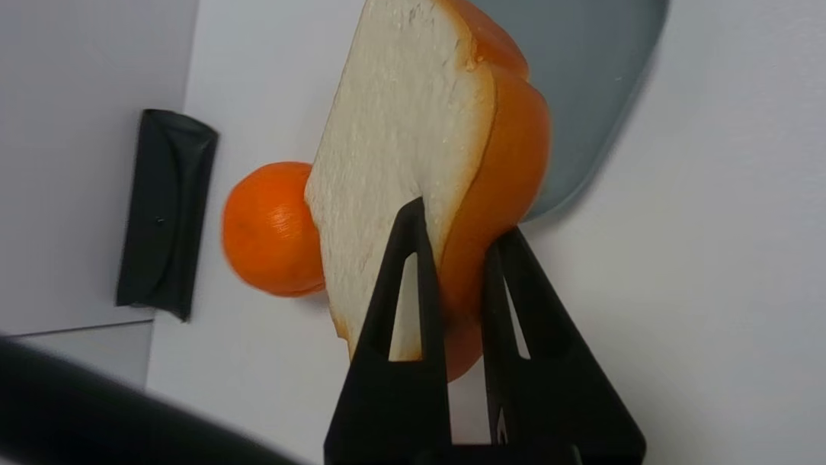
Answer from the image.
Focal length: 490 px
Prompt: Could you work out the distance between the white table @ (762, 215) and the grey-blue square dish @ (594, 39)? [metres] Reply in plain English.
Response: The grey-blue square dish @ (594, 39) lies at a distance from the white table @ (762, 215) of about 0.097 metres.

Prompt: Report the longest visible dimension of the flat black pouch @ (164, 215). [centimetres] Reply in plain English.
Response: The longest measurement of the flat black pouch @ (164, 215) is around 16.7 centimetres.

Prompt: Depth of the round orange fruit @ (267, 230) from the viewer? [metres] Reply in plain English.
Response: The round orange fruit @ (267, 230) appears at a camera distance of 0.240 metres.

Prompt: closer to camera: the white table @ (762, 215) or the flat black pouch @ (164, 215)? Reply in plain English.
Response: In the depth comparison of the white table @ (762, 215) and the flat black pouch @ (164, 215), the closer one is the white table.

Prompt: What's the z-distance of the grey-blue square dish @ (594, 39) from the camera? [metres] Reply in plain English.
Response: The z-distance from the camera to the grey-blue square dish @ (594, 39) is 0.212 metres.

